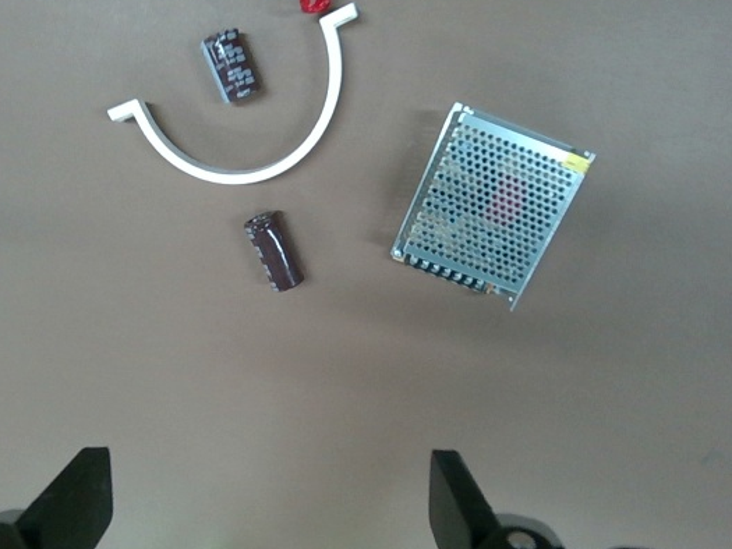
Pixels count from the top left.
Input: How much reach is still needed along the approach axis to get level with the white curved strip near <137, 109> (inches)? Tell me briefly.
Output: About 10.0 inches.
Input: How much reach is still needed along the approach axis to get level with the dark brown electrolytic capacitor near <264, 227> (inches)? Tell me briefly.
Output: About 10.8 inches.
Input: What side-to-side motion aligns the claw with the white curved strip near <137, 109> (inches)? Tell me briefly.
Output: For the white curved strip near <137, 109>: 4.5 inches to the left.
Input: How far does the dark brown electrolytic capacitor near <264, 227> sit to either side of the jaws (inches)? Tell me briefly.
Output: 0.9 inches to the left or so.
Input: From what the wrist cam shows, up or down to be dead-on the white curved strip near <137, 109>? Tell me briefly.
Output: Up in the wrist-cam view.
